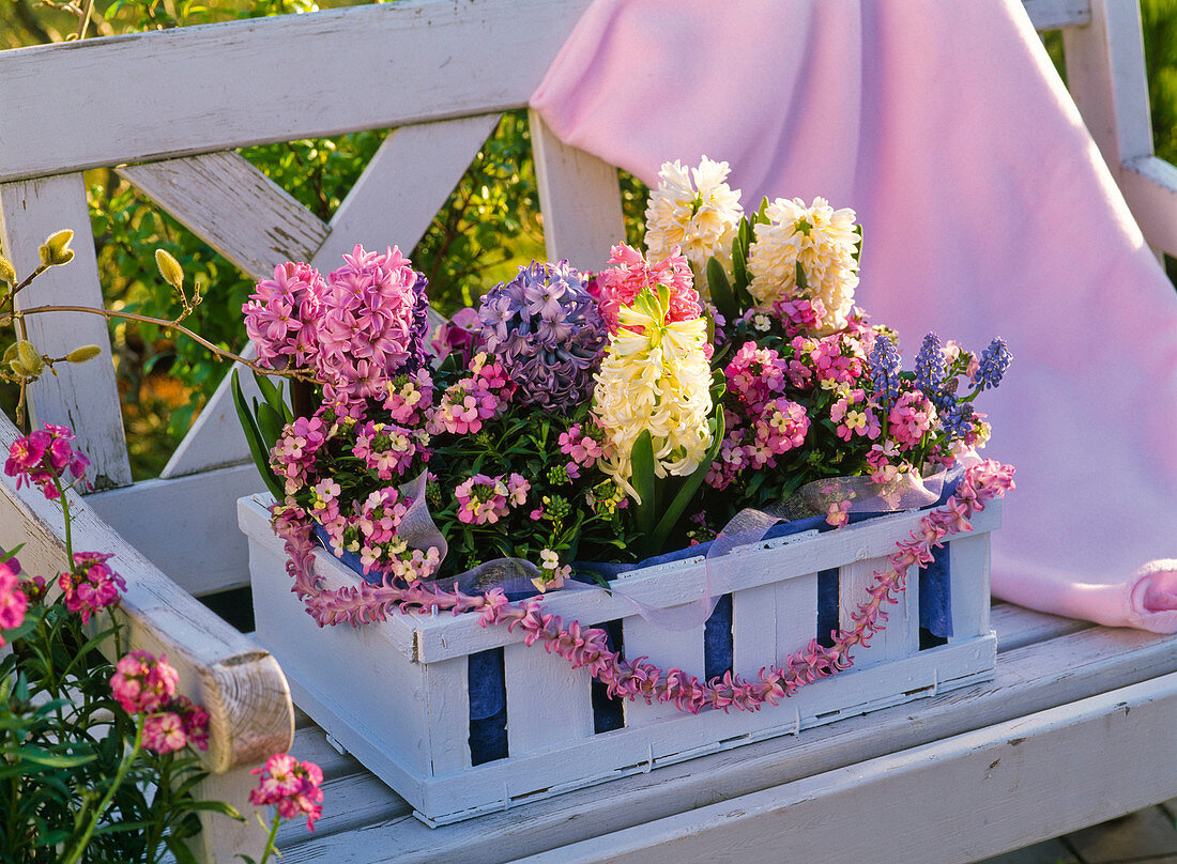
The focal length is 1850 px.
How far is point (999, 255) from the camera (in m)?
1.811
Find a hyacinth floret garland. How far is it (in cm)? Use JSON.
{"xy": [645, 672], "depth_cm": 124.0}
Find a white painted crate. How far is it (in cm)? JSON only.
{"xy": [550, 697], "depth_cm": 123.8}
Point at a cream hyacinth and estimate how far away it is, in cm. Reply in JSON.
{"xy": [656, 389], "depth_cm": 119.2}
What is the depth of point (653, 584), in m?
1.236
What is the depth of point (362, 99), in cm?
166.2
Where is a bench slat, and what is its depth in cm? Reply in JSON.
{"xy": [232, 209], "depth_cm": 164.4}
